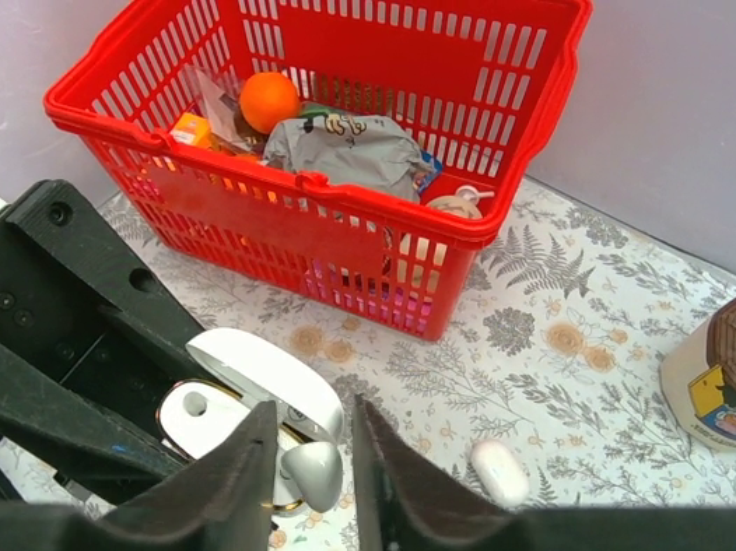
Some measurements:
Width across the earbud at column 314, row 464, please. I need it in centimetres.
1.4

